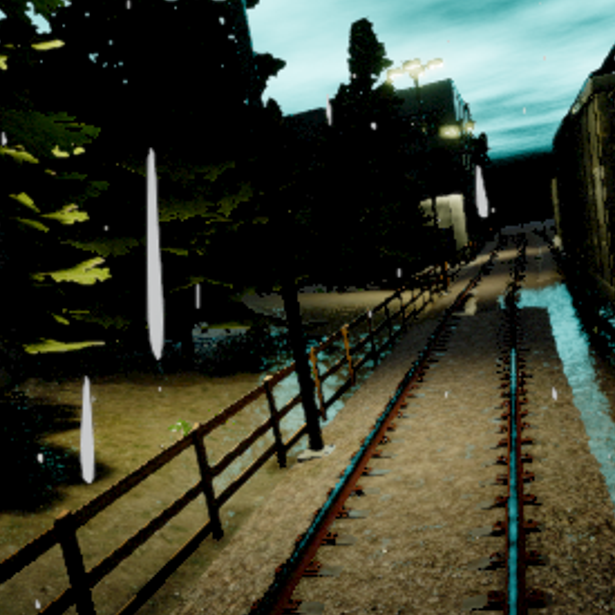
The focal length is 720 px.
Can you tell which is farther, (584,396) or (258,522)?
(584,396)

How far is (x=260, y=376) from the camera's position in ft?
53.4

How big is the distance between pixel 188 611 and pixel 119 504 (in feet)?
9.02

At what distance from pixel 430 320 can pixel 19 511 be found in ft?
57.8

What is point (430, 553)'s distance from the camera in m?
6.76

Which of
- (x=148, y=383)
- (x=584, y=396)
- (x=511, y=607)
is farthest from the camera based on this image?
(x=148, y=383)

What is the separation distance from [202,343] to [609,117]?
13.2m

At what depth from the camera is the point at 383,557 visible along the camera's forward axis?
6854 millimetres

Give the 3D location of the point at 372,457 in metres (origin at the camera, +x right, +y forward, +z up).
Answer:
(0.94, 10.02, -2.17)

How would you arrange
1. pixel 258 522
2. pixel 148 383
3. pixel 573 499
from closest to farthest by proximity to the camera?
1. pixel 573 499
2. pixel 258 522
3. pixel 148 383

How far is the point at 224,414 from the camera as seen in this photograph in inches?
365

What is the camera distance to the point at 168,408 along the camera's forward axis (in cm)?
1383

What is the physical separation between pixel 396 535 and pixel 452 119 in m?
61.0

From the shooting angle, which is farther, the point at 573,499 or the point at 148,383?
the point at 148,383

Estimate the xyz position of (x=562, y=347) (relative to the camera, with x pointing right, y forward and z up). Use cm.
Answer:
(581, 1597, -98)

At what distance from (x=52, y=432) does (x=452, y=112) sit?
191 ft

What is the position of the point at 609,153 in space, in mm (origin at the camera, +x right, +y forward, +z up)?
(4540, 10770, 2258)

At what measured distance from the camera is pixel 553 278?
3100cm

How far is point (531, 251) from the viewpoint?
5379cm

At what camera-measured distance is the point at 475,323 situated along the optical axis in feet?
71.0

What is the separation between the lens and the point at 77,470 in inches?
394

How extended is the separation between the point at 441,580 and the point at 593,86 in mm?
7892

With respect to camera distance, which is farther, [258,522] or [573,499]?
[258,522]
